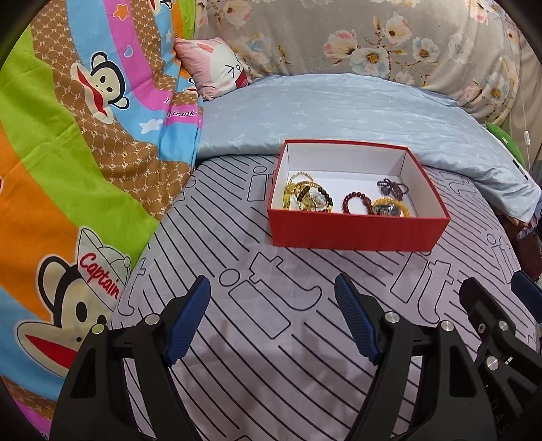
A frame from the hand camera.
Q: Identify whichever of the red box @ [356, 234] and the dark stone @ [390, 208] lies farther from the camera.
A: The dark stone.
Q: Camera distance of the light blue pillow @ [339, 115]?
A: Around 490 mm.
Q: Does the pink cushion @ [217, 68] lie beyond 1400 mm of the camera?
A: No.
